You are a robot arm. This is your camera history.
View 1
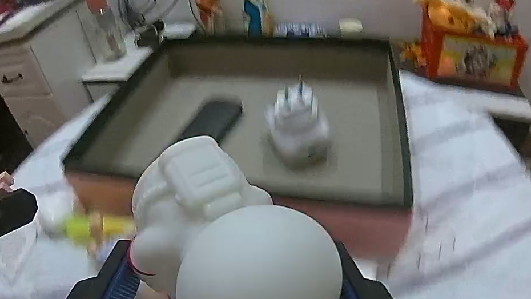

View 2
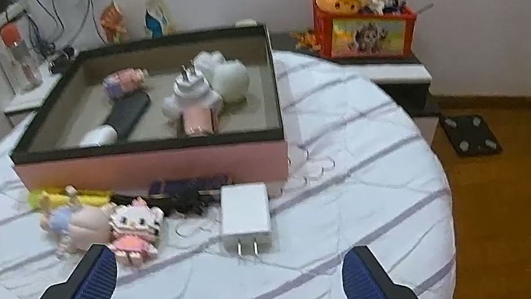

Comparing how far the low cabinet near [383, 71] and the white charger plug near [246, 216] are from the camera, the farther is the low cabinet.
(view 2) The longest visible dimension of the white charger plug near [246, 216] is 59 millimetres.
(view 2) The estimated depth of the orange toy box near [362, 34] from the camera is 1024 millimetres.
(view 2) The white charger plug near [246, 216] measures 40 millimetres across.
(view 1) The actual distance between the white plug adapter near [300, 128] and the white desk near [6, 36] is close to 1028 millimetres.
